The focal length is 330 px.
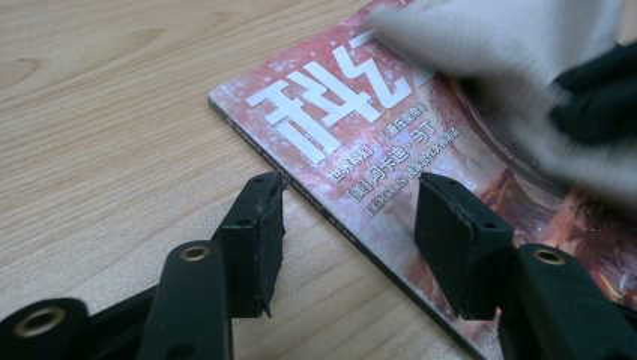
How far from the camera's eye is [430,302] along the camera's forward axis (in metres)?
0.10

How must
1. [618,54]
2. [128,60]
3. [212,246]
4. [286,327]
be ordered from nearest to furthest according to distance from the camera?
[212,246], [286,327], [618,54], [128,60]

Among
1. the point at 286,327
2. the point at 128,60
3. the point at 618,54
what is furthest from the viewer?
the point at 128,60

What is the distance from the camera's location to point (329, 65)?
0.485 ft

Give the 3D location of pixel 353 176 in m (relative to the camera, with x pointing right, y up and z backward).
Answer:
(0.013, 0.002, -0.120)

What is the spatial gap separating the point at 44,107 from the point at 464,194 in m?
0.15

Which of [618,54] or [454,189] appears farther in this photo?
[618,54]

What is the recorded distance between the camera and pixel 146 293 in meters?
0.06

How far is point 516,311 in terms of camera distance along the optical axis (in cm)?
6.3

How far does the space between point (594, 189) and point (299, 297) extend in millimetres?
118

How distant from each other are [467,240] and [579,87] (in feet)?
0.34

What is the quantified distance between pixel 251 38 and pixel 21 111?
98 mm

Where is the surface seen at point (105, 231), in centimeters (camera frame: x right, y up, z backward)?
(-6.7, -1.6, -10.1)

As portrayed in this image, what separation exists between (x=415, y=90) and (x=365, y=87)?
0.02 m

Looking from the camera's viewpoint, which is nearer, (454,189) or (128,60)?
(454,189)

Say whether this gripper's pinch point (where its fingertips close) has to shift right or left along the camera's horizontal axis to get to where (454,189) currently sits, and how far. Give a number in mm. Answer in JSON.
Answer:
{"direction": "right", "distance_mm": 25}

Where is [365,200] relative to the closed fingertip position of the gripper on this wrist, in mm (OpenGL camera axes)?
(7, 0, -2)

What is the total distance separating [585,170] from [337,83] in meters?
0.10

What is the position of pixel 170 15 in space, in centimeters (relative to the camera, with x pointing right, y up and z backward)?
(-7.4, 8.2, -16.2)

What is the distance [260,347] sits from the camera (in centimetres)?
9.1

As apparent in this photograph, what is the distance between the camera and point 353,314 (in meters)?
0.10

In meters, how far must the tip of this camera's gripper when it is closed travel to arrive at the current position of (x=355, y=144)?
0.03

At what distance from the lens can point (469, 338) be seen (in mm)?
95

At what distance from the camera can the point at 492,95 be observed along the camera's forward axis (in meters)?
0.14

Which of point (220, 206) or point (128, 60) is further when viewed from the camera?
point (128, 60)

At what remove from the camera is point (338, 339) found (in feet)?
0.31

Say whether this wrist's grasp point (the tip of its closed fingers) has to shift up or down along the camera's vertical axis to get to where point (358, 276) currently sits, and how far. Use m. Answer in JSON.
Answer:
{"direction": "down", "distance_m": 0.024}
